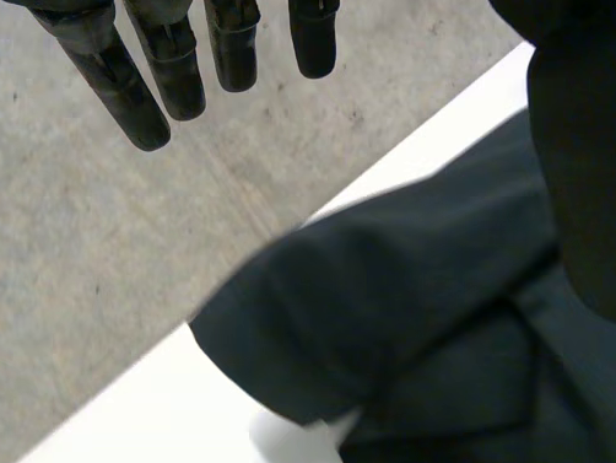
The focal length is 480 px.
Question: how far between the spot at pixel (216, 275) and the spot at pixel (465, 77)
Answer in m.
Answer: The distance is about 0.515 meters.

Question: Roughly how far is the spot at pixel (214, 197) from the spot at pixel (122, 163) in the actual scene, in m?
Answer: I get 0.116 meters.

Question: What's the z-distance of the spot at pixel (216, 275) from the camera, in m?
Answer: 0.644 meters, roughly.

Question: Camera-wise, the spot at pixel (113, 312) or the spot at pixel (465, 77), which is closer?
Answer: The spot at pixel (113, 312) is in front.

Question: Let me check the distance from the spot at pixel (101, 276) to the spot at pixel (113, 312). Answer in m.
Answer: I get 0.047 meters.

